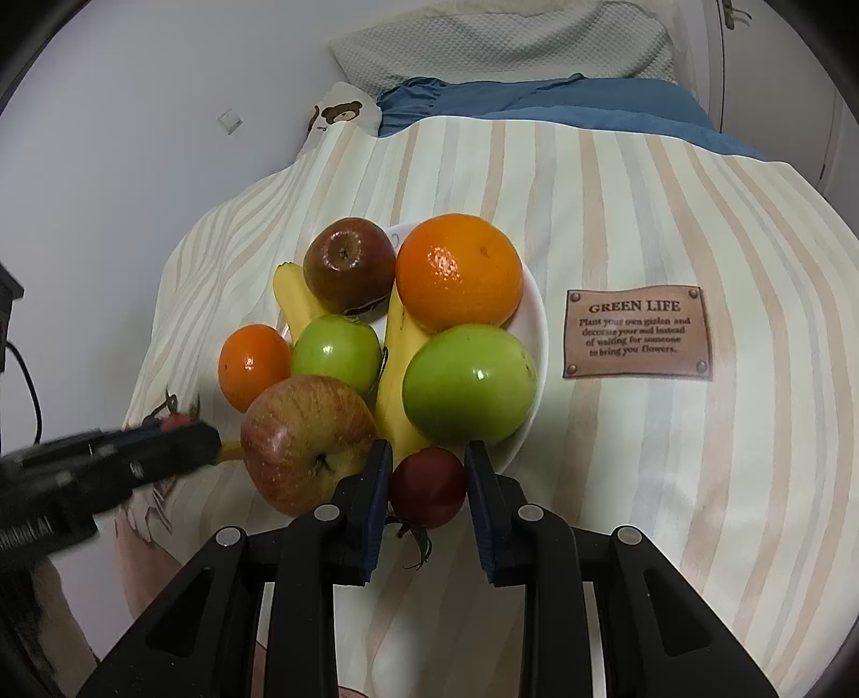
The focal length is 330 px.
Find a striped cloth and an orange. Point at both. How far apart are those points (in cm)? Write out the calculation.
Striped cloth: pixel (675, 202), depth ≈ 15.4 cm
Orange: pixel (457, 265), depth ≈ 14.4 cm
Gap across the image ≈ 16.1 cm
Depth gap = 15.4 − 14.4 = 1.0 cm
Total distance = √(gap across the image² + depth gap²) = √(16.1² + 1.0²) = 16.1 cm
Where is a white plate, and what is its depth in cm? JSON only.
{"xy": [529, 326], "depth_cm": 15.8}
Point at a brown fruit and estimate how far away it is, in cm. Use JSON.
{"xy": [350, 262], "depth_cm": 19.1}
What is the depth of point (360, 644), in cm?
13.7
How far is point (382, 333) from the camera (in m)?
0.218
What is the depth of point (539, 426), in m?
0.143
